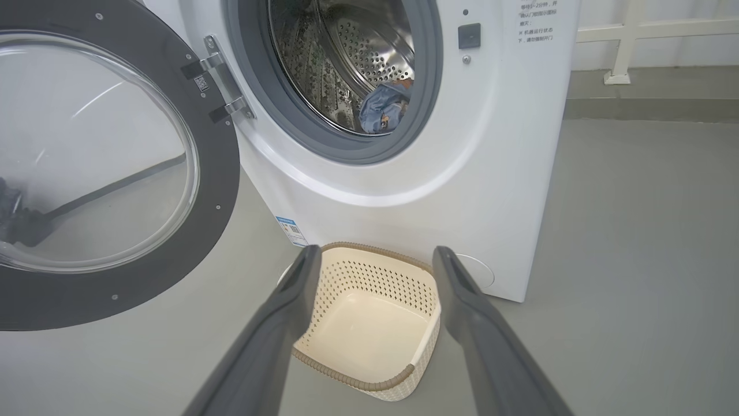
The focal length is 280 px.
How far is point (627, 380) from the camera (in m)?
0.377
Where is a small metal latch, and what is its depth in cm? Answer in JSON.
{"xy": [214, 62], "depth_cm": 44.1}
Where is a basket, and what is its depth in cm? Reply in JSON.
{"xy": [368, 341], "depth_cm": 53.6}
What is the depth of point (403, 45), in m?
0.614
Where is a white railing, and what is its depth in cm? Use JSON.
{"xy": [635, 29], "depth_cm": 72.0}
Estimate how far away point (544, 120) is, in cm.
28.3
